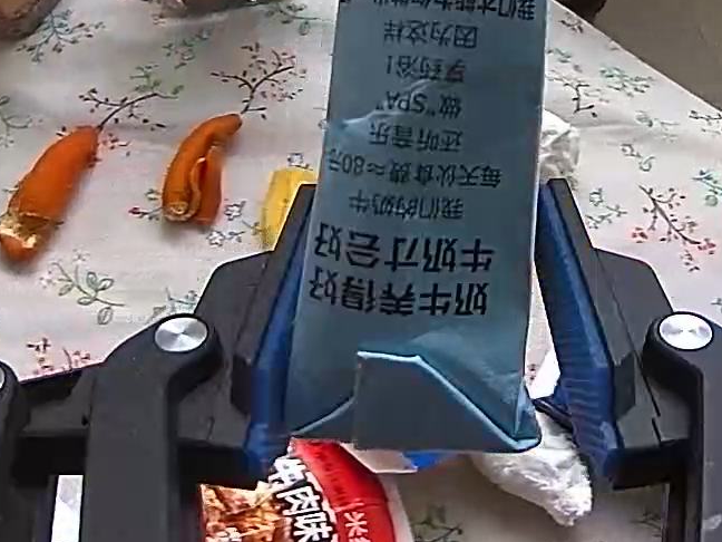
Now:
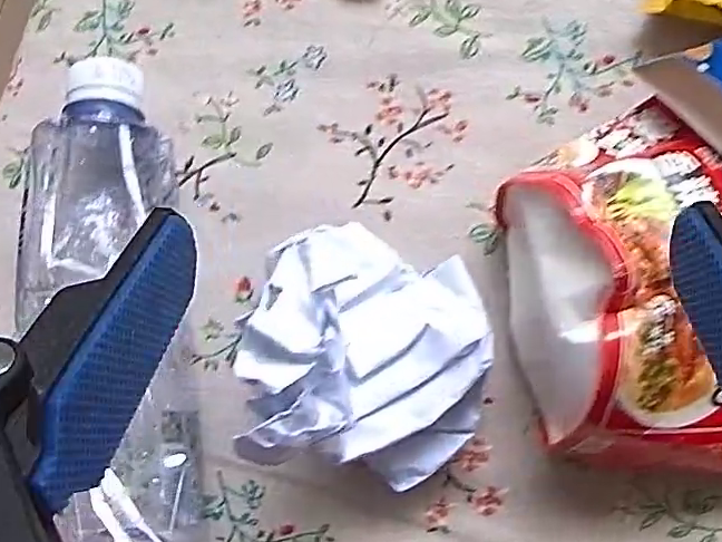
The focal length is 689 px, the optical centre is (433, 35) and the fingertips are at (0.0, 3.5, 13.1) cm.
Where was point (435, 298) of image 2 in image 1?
[70, 522]
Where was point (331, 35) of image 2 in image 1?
out of view
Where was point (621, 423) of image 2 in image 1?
out of view
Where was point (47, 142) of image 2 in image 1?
out of view
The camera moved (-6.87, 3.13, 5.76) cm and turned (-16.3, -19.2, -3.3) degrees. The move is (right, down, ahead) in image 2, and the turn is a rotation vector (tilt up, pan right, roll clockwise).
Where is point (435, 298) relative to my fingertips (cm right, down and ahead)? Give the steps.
Same point in image 1: (70, 522)
Lens distortion: too large to triangulate
Estimated depth: about 19.6 cm
Right of the camera: about 0.0 cm
Down from the camera: about 7.9 cm
From the fingertips = (right, down, depth) - fingertips = (0.0, 7.9, 19.6) - (0.0, 3.5, 13.1) = (0.0, 4.4, 6.5) cm
Would closing now pinch that exact spot? no
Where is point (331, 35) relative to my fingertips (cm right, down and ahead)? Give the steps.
Same point in image 1: out of view, so can't triangulate
Estimated depth: about 28.4 cm
Right of the camera = (x - centre x) * depth / focal length = (331 - 433) * 28.4 / 689 = -4.2 cm
Down from the camera = (y - centre y) * depth / focal length = (35 - 35) * 28.4 / 689 = 0.0 cm
From the fingertips = (right, down, depth) - fingertips = (-4.2, 0.0, 28.4) - (0.0, 3.5, 13.1) = (-4.2, -3.5, 15.3) cm
Would closing now pinch that exact spot? no
